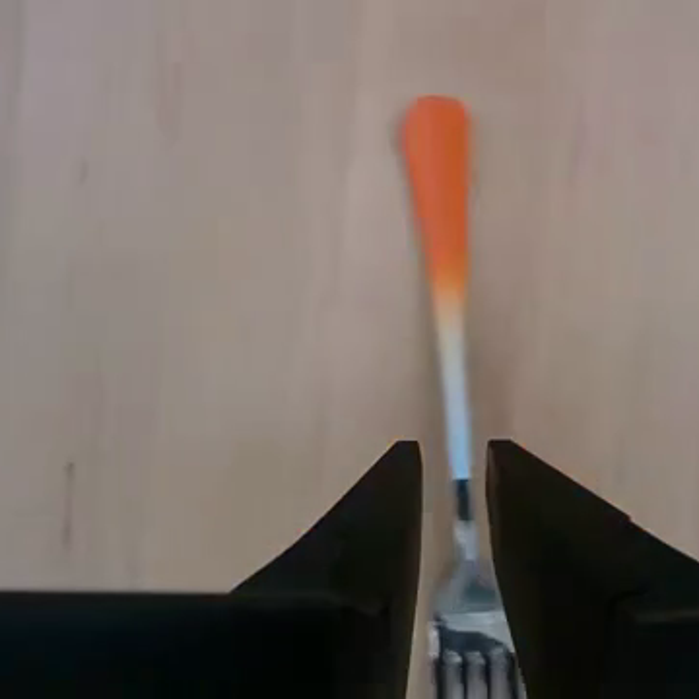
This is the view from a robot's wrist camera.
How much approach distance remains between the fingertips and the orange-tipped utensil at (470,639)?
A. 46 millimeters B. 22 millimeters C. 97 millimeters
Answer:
B
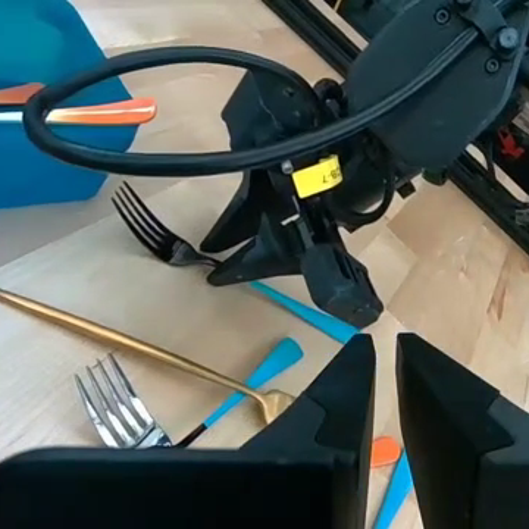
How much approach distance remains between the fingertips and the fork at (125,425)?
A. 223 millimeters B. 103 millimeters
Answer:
B
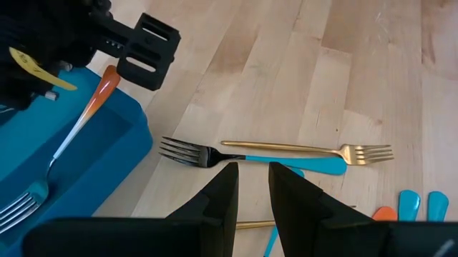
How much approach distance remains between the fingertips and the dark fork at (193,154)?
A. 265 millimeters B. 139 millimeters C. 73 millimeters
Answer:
B
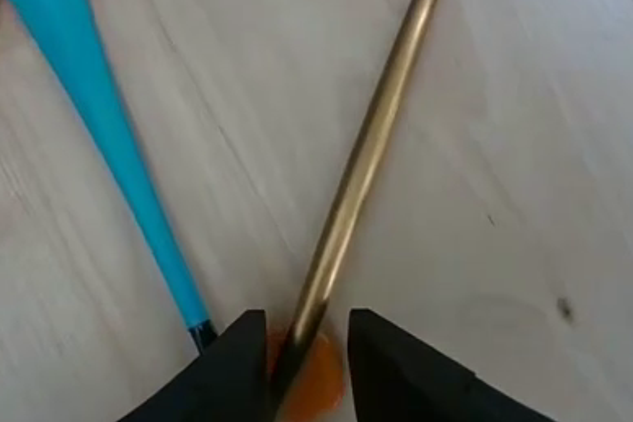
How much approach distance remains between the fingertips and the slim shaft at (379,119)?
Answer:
21 millimeters.
